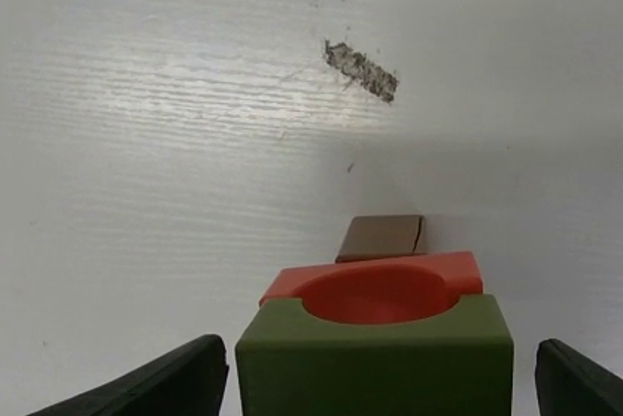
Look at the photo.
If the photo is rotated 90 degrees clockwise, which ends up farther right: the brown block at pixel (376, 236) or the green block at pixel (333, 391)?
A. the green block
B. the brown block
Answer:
B. the brown block
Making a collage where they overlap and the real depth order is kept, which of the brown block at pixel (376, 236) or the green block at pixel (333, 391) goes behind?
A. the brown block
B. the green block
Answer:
A. the brown block
